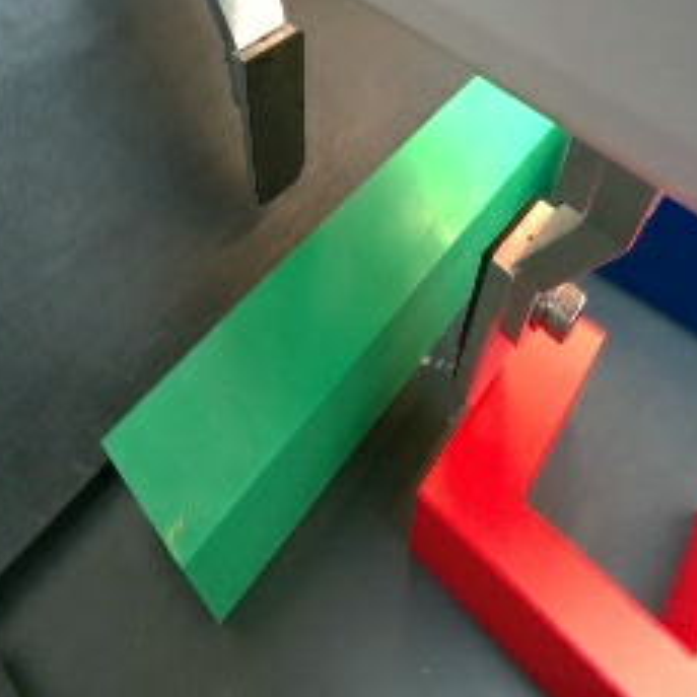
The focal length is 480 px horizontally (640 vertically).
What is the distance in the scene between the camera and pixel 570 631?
106mm

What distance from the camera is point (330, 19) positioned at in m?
0.206

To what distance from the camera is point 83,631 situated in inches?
5.33

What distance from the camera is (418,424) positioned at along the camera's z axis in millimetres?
166

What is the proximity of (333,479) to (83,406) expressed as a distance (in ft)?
0.269

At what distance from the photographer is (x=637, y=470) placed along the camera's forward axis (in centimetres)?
15.7

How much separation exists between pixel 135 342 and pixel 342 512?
8.1cm

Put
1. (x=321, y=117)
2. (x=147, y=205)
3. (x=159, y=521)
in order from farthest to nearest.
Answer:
1. (x=321, y=117)
2. (x=147, y=205)
3. (x=159, y=521)

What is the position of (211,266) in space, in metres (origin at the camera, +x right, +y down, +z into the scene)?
(-0.050, -0.022, 0.173)

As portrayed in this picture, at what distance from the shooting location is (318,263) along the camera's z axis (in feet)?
0.498

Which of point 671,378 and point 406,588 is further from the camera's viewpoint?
point 671,378

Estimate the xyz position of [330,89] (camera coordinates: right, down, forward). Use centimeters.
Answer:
(-0.8, -8.3, 20.4)

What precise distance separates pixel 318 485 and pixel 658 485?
11.0 centimetres

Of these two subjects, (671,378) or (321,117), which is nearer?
(671,378)

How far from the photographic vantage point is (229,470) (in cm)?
11.8

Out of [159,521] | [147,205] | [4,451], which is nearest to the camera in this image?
[159,521]

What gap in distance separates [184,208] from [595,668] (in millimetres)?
158

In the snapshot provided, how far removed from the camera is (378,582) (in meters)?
0.141

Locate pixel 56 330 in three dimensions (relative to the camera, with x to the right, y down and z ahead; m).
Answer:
(-0.092, -0.004, 0.146)

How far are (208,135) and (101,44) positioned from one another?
40 millimetres

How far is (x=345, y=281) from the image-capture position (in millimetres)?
148

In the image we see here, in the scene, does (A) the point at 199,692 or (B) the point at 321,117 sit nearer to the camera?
(A) the point at 199,692
